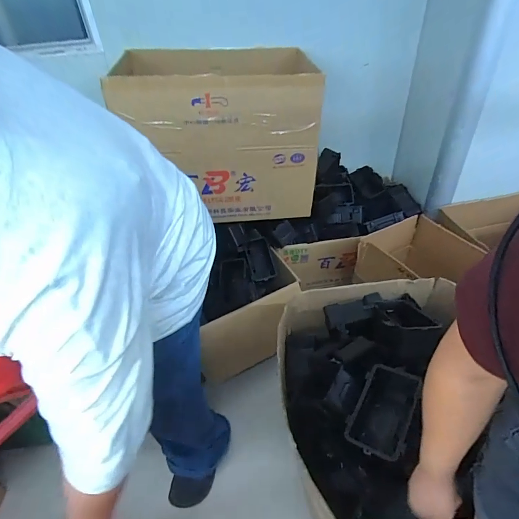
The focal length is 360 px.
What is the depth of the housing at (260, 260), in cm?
145.5
